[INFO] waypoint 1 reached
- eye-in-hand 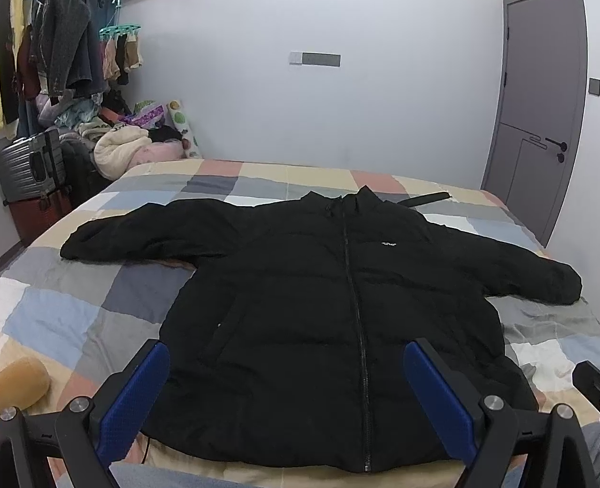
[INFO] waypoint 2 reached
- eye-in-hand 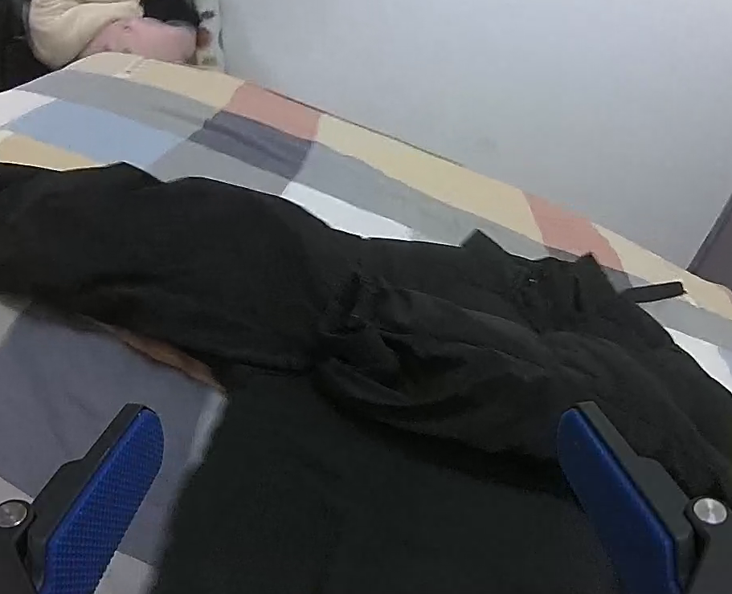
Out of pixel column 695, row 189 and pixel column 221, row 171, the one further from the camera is pixel column 695, row 189.
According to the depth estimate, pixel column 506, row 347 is 0.4 m from the camera.
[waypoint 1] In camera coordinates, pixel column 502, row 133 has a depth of 1.6 m.
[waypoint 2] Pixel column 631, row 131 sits 1.7 m from the camera.
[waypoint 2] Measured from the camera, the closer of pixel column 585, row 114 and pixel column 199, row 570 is pixel column 199, row 570.
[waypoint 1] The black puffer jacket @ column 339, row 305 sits 0.4 m from the camera.
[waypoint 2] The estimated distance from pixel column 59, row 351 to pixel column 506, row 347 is 0.4 m.
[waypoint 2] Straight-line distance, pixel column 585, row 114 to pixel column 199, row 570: 1.9 m.
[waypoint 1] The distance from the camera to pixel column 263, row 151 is 2.1 m.
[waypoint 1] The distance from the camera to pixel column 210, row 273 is 0.5 m.
